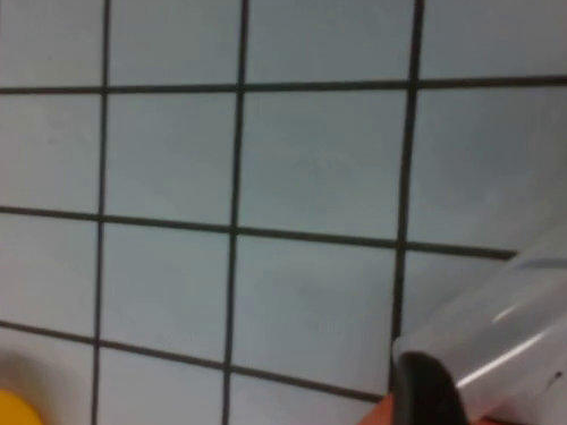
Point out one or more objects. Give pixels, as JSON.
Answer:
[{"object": "clear test tube", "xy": [526, 319]}]

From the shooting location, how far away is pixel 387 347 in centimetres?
18.9

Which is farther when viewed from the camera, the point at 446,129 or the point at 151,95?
the point at 151,95

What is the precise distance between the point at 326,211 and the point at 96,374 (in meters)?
0.101

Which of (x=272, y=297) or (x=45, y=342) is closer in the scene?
(x=272, y=297)

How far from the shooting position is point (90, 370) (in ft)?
0.765

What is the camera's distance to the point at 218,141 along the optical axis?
209mm

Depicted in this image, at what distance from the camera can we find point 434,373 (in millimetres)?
105

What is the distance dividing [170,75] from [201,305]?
0.074 metres

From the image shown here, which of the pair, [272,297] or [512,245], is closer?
[512,245]

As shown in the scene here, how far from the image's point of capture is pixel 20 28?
24.4cm

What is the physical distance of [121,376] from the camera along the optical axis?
0.228m

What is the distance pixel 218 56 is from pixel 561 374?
0.422 feet

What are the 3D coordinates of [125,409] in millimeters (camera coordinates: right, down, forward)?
(-53, 66, 227)

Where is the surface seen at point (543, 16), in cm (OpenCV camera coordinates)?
(6.2, -4.7, 17.0)

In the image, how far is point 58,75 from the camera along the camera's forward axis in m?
0.237

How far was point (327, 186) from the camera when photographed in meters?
0.194

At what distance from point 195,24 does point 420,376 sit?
0.145 metres
